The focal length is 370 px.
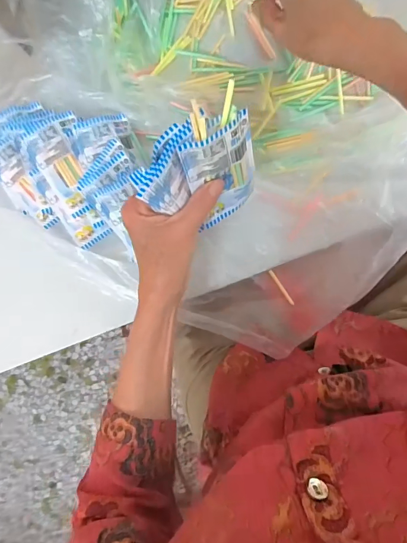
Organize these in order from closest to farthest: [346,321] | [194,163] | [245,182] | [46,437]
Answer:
[194,163]
[245,182]
[346,321]
[46,437]

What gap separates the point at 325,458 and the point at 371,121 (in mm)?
344

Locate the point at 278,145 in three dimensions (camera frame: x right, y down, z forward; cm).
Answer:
(8.5, -14.3, 42.3)

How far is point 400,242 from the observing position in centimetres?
39.9

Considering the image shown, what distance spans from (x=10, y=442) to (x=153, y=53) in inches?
45.41

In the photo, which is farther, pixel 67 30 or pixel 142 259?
pixel 67 30

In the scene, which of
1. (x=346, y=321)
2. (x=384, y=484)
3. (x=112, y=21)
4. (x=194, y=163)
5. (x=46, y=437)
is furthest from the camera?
(x=46, y=437)

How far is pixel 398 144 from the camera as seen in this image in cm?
38.4

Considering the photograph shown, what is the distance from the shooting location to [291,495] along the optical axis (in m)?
0.25

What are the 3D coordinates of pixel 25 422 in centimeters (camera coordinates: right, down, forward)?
(-52.8, 44.7, 110.6)

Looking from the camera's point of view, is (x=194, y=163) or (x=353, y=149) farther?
(x=353, y=149)

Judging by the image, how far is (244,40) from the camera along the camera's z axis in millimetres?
432

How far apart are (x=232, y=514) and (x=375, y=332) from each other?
31.9 centimetres

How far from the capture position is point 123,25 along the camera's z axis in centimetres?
41.6

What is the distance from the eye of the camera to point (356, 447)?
264 mm

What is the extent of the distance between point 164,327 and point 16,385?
3.171 feet

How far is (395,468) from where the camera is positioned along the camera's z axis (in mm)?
244

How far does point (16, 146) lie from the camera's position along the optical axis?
41.7cm

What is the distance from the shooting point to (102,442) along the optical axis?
33.6 centimetres

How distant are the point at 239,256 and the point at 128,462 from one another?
23.9cm

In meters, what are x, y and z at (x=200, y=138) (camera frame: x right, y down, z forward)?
(-0.002, -0.101, 0.283)

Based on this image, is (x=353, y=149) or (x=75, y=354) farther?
(x=75, y=354)

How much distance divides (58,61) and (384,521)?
0.51 meters
